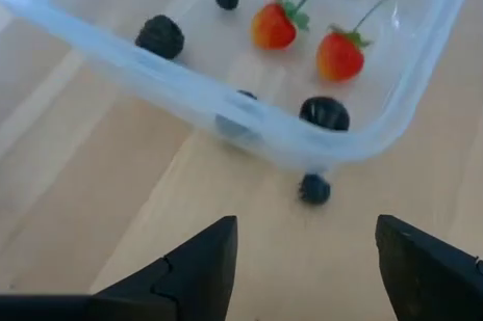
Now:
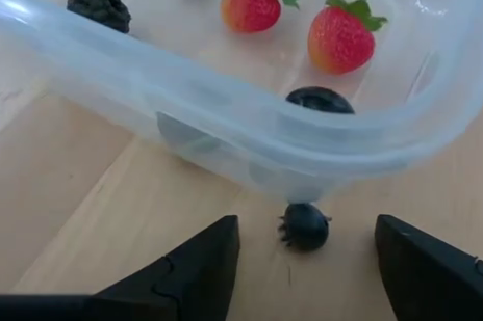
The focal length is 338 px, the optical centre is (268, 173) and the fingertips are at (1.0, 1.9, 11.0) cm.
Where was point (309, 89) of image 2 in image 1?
[317, 99]
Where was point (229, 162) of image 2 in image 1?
[264, 147]
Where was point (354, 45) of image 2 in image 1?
[349, 63]
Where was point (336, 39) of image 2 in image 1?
[337, 59]
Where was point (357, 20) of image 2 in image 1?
[352, 45]
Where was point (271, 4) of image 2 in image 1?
[289, 29]
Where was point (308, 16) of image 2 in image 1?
[315, 36]
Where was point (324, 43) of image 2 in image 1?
[328, 61]
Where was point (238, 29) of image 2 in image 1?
[264, 47]
